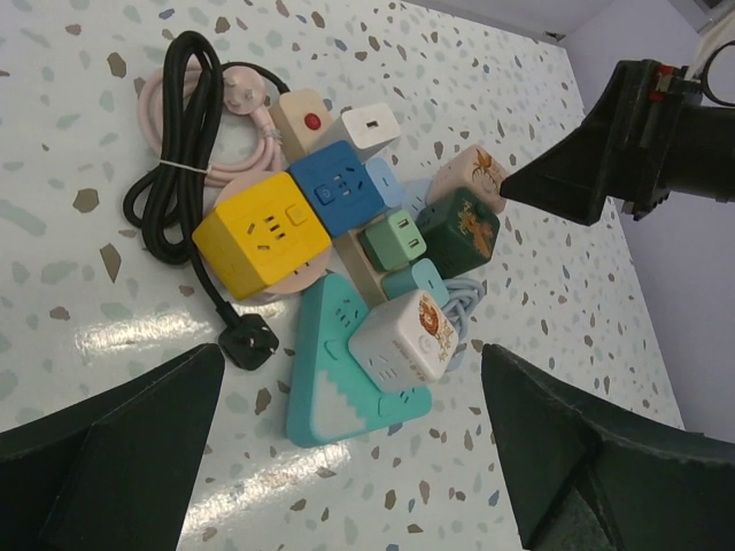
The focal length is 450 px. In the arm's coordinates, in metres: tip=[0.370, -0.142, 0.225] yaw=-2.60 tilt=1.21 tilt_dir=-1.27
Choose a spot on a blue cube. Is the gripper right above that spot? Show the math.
Blue cube: at (337, 195)
Going straight down, the gripper lands at: (197, 386)
Error right in the image: about 0.060 m
Error up in the image: about 0.129 m
Image right, in the arm's axes = (cos(yaw), sin(yaw)) = (cos(-2.60), sin(-2.60)) = (-0.857, -0.516)
Image up, in the arm's axes = (-sin(yaw), cos(yaw)) = (0.516, -0.857)
Move = error right * image right + error up * image up = 0.060 * (-0.857, -0.516) + 0.129 * (0.516, -0.857) = (0.015, -0.142) m
Goal = tip + move = (0.370, -0.142) + (0.015, -0.142) = (0.385, -0.284) m
Length of the move = sqrt(0.015^2 + (-0.142)^2) = 0.143 m
Lined up (within 0.02 m)? 0.143 >= 0.02, so no
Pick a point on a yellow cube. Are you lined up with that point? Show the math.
Yellow cube: at (258, 235)
Going straight down, the gripper lands at: (197, 386)
Error right in the image: about 0.006 m
Error up in the image: about 0.086 m
Image right, in the arm's axes = (cos(yaw), sin(yaw)) = (cos(-2.60), sin(-2.60)) = (-0.857, -0.516)
Image up, in the arm's axes = (-sin(yaw), cos(yaw)) = (0.516, -0.857)
Move = error right * image right + error up * image up = 0.006 * (-0.857, -0.516) + 0.086 * (0.516, -0.857) = (0.039, -0.077) m
Goal = tip + move = (0.370, -0.142) + (0.039, -0.077) = (0.409, -0.219) m
Length of the move = sqrt(0.039^2 + (-0.077)^2) = 0.086 m
Lined up (within 0.02 m)? 0.086 >= 0.02, so no
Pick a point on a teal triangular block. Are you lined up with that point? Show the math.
Teal triangular block: at (327, 385)
Going straight down, the gripper lands at: (197, 386)
Error right in the image: about 0.082 m
Error up in the image: about 0.002 m
Image right, in the arm's axes = (cos(yaw), sin(yaw)) = (cos(-2.60), sin(-2.60)) = (-0.857, -0.516)
Image up, in the arm's axes = (-sin(yaw), cos(yaw)) = (0.516, -0.857)
Move = error right * image right + error up * image up = 0.082 * (-0.857, -0.516) + 0.002 * (0.516, -0.857) = (-0.069, -0.044) m
Goal = tip + move = (0.370, -0.142) + (-0.069, -0.044) = (0.301, -0.186) m
Length of the move = sqrt((-0.069)^2 + (-0.044)^2) = 0.082 m
Lined up (within 0.02 m)? 0.082 >= 0.02, so no
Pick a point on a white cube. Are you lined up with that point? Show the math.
White cube: at (402, 333)
Going straight down, the gripper lands at: (197, 386)
Error right in the image: about 0.113 m
Error up in the image: about 0.036 m
Image right, in the arm's axes = (cos(yaw), sin(yaw)) = (cos(-2.60), sin(-2.60)) = (-0.857, -0.516)
Image up, in the arm's axes = (-sin(yaw), cos(yaw)) = (0.516, -0.857)
Move = error right * image right + error up * image up = 0.113 * (-0.857, -0.516) + 0.036 * (0.516, -0.857) = (-0.078, -0.089) m
Goal = tip + move = (0.370, -0.142) + (-0.078, -0.089) = (0.292, -0.231) m
Length of the move = sqrt((-0.078)^2 + (-0.089)^2) = 0.118 m
Lined up (within 0.02 m)? 0.118 >= 0.02, so no
